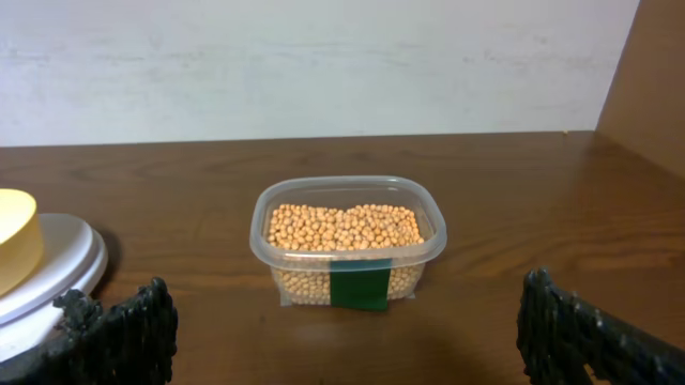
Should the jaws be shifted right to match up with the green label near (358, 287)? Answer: Yes.
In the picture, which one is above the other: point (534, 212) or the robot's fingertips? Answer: Point (534, 212).
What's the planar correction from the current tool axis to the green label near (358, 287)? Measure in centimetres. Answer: Right by 1.4 cm, then down by 11.3 cm.
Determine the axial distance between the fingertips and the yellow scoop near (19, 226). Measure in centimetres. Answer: Approximately 15.3 cm.
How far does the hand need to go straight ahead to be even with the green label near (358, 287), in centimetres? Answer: Approximately 14.8 cm.
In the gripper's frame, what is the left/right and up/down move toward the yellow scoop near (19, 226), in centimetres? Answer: Left by 24.4 cm, then down by 6.2 cm.
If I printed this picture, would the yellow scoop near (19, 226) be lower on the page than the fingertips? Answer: No.
